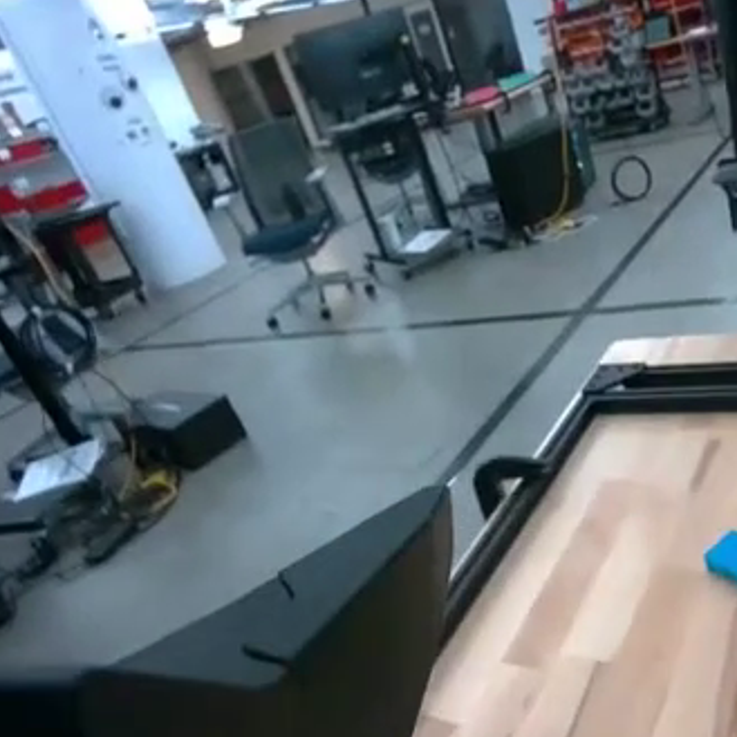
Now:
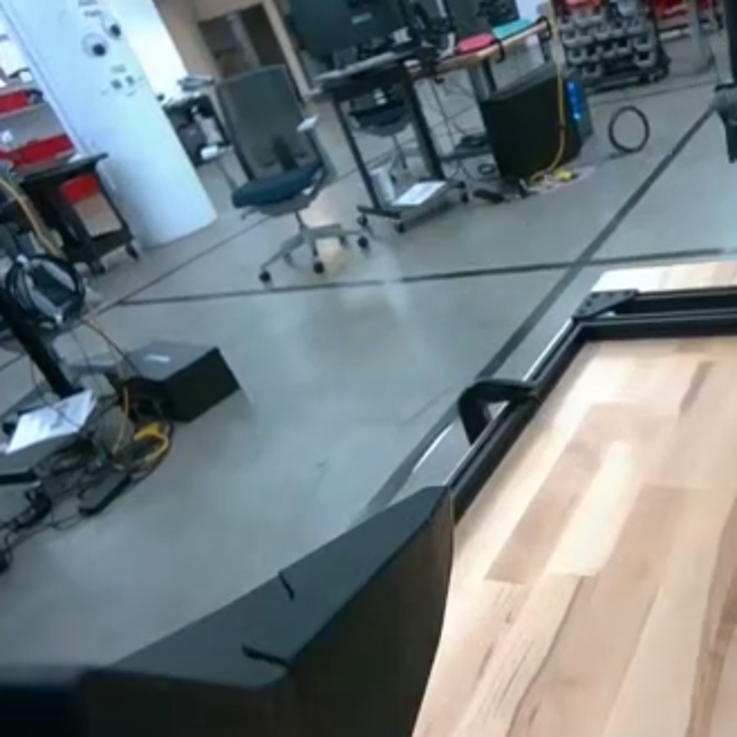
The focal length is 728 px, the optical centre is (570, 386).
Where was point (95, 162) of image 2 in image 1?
[107, 209]
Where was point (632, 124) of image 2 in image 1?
[635, 173]
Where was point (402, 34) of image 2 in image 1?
[410, 88]
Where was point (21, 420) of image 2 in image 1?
[29, 467]
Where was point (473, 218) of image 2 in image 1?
[478, 265]
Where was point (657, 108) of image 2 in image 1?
[658, 157]
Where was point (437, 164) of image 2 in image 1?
[443, 212]
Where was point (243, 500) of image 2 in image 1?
[248, 550]
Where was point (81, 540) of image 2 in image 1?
[86, 590]
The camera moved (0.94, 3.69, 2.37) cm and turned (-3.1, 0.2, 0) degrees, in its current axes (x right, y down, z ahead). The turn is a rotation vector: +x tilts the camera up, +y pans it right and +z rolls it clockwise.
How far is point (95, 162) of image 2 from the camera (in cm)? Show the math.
In image 1: (107, 209)
Lens distortion: too large to triangulate
Depth by eye ≈ 496.5 cm
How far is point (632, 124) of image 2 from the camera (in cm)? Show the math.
In image 1: (635, 173)
Lens distortion: small
Corrected for the turn = (635, 173) rotated by (3.1, -0.2, 0) degrees = (634, 130)
Disparity in y = 130 − 124 = 6 px, too small to triangulate
Depth by eye ≈ 558.2 cm
